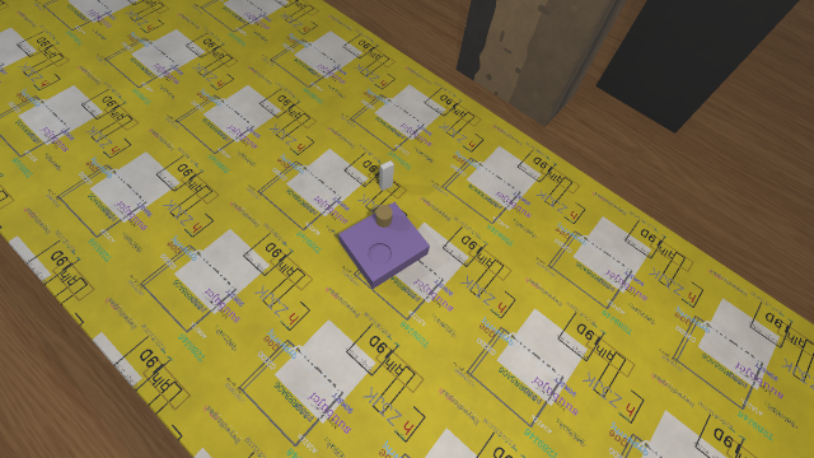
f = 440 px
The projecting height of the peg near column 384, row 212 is 2.3 centimetres.
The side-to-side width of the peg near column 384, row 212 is 2.3 centimetres.
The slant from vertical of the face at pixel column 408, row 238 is 90 degrees.
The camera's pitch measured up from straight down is 28 degrees.
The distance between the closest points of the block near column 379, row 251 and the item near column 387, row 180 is 3.9 centimetres.
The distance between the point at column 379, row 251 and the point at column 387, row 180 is 11.6 centimetres.
